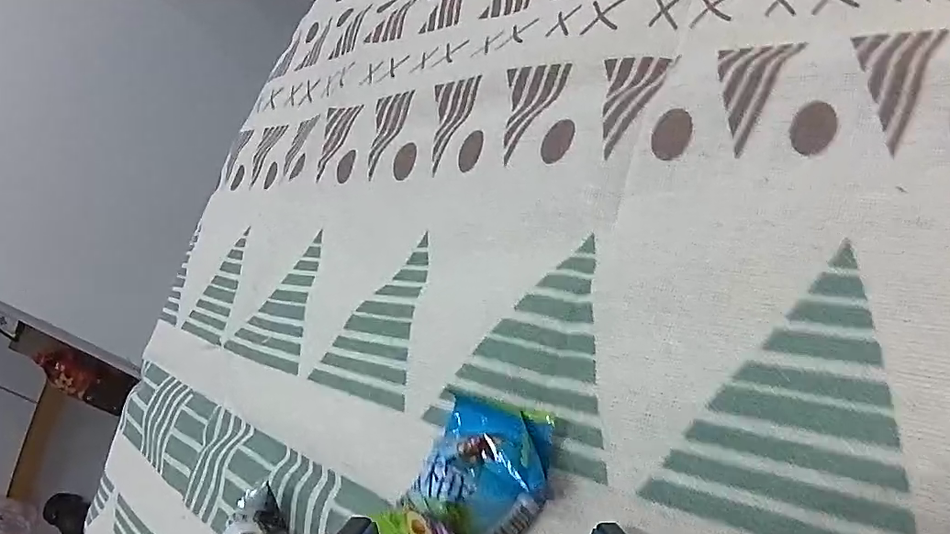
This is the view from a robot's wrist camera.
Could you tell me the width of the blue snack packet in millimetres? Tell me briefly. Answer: About 33 mm across.
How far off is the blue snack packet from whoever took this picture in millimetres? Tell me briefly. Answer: Looks like 173 mm.
